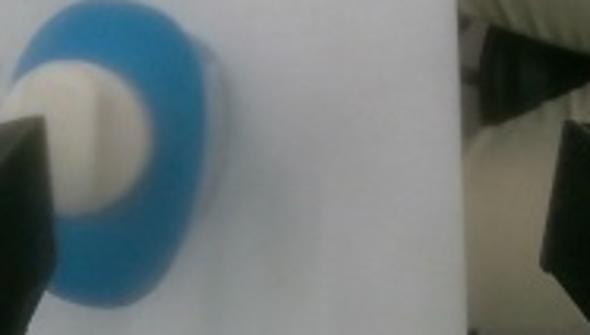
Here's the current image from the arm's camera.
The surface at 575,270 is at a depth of 10.4 cm.
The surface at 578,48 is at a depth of 52.7 cm.
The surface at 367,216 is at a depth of 34.0 cm.
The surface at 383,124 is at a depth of 33.6 cm.
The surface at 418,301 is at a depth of 34.4 cm.
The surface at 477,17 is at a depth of 50.9 cm.
